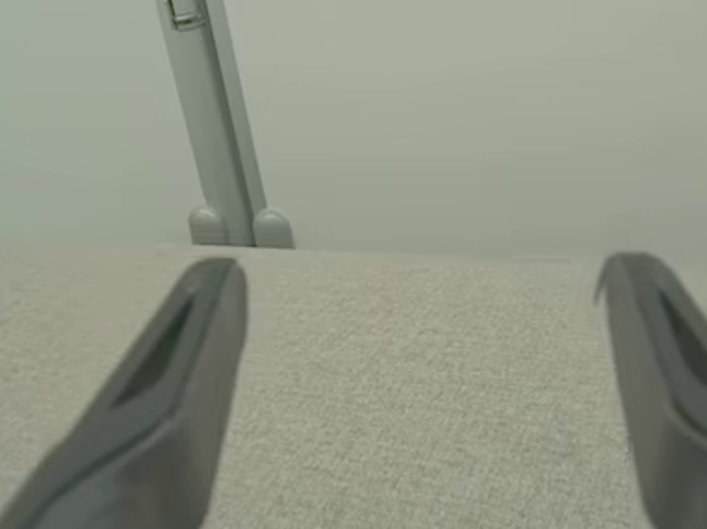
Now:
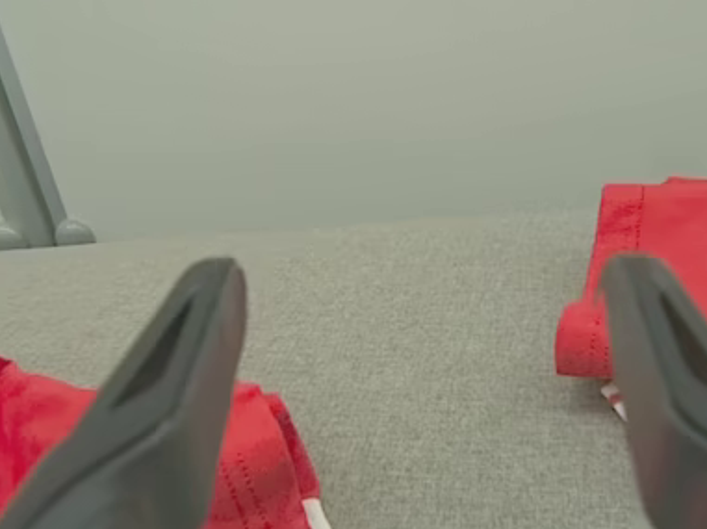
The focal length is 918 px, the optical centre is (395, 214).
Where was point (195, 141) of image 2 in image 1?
[406, 146]
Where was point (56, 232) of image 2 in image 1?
[255, 222]
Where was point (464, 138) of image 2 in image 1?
[701, 172]
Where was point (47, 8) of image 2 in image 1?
out of view
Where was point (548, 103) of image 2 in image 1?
out of view
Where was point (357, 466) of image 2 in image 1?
out of view
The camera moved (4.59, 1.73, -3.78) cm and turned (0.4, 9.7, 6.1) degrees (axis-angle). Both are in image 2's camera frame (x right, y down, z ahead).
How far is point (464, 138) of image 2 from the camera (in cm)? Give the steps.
Match in image 1: (701, 172)
Lens distortion: small
Corrected for the turn = (701, 172) rotated by (-0.4, -9.7, -6.1) degrees = (531, 157)
Shift in x = 531 − 464 = 67 px
Pixels from centre = 531 − 395 = 136 px
Depth = (focal length × move right − pixels from centre × move ahead) / shift = (918 × 4.59 − 136 × (-3.78)) / 67 = (4213.62 − (-514.08)) / 67 = 4727.7 / 67 = 70.6 cm
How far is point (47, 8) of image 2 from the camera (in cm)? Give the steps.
Match in image 1: out of view, so can't triangulate
Depth ≈ 74.7 cm
